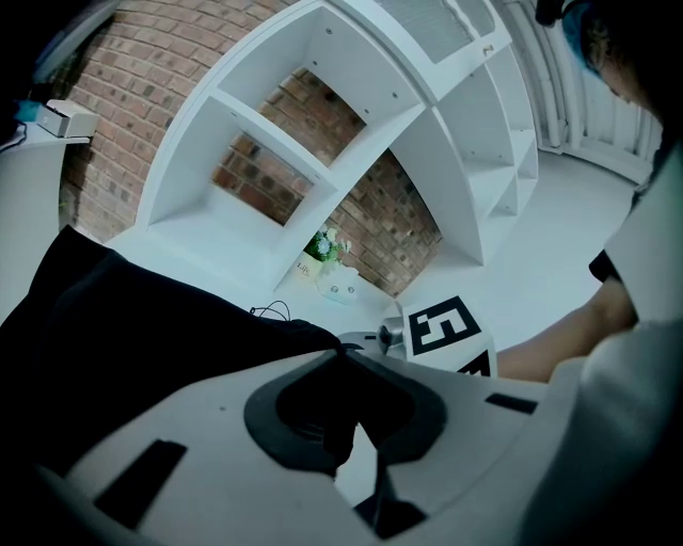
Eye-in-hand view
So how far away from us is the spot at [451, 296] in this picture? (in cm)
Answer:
12.9 centimetres
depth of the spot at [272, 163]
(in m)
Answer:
0.431 metres
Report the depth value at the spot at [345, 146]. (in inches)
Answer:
18.3 inches
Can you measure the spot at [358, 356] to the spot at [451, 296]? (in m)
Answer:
0.100 metres
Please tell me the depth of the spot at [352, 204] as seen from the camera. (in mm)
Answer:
590 millimetres
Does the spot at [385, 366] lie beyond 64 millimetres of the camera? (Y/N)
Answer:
Y
